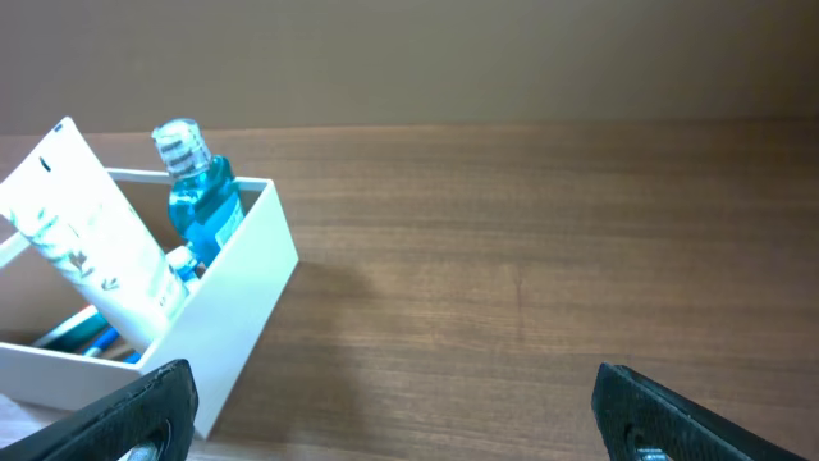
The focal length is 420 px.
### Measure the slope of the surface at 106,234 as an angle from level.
79°

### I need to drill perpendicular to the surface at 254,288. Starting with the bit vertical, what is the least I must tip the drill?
88°

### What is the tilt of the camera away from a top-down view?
48°

